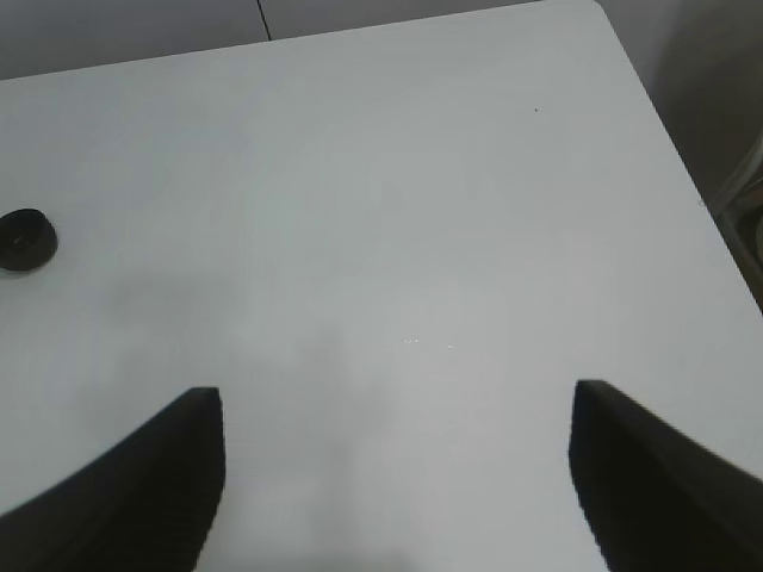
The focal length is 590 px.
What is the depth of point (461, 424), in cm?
35.4
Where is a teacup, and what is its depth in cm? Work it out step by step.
Position in the image: (24, 238)
Endpoints: (29, 209), (29, 272)
Size in the image = 272 − 209 = 63 px
Real size ≈ 4.9 cm
Depth = focal length × real size / size in the image = 590 × 4.9 / 63 = 45.9 cm
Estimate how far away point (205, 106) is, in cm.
53.7
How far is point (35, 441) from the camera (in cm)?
36.6
